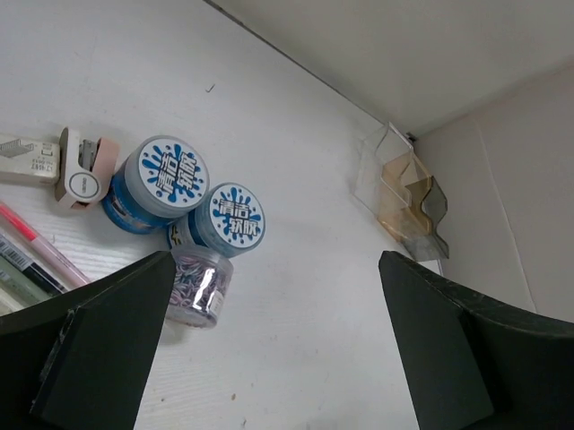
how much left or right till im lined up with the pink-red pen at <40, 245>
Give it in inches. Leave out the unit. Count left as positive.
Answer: 6.8
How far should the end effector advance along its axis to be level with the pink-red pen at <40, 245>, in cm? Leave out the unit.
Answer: 6.1
